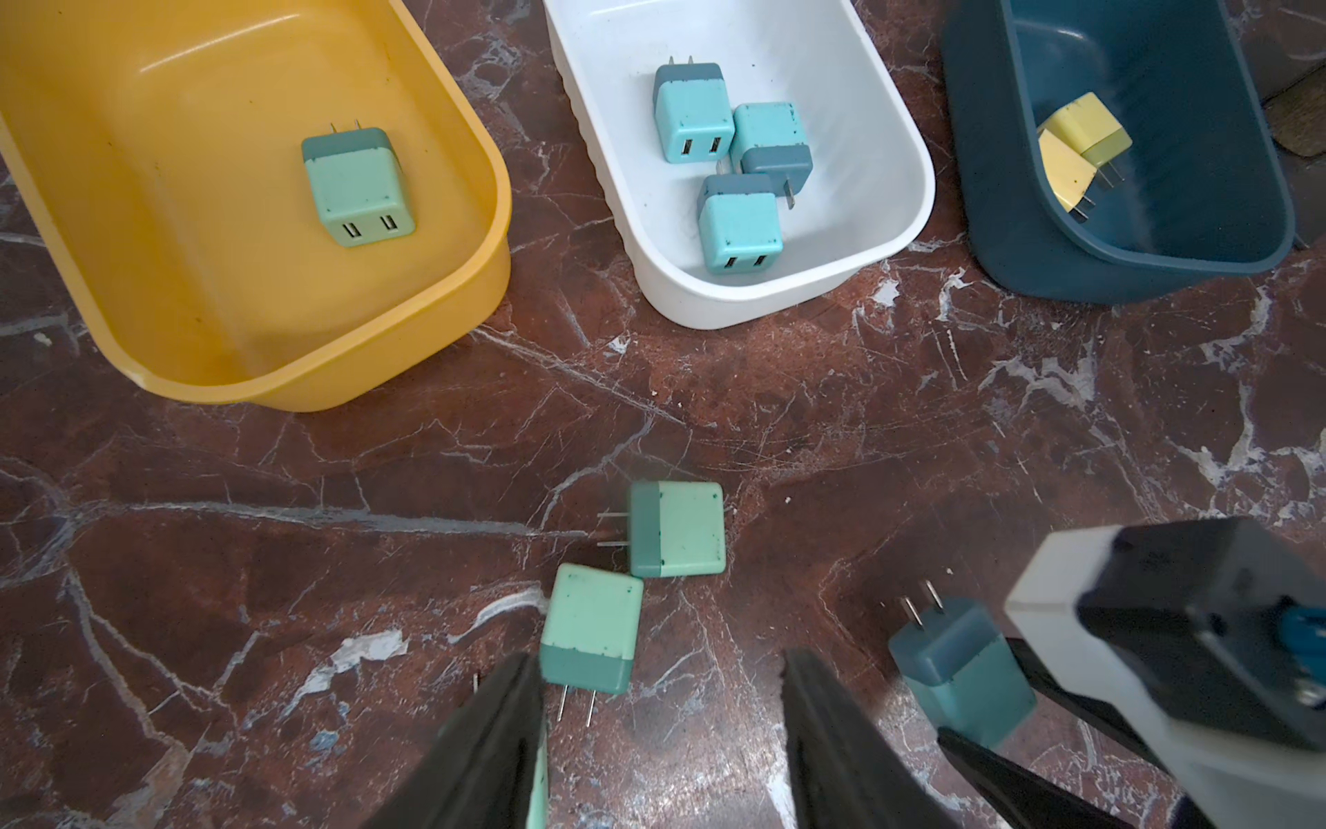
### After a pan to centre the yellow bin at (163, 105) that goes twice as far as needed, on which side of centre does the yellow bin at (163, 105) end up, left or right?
Right

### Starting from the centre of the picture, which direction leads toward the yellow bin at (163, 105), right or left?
Left

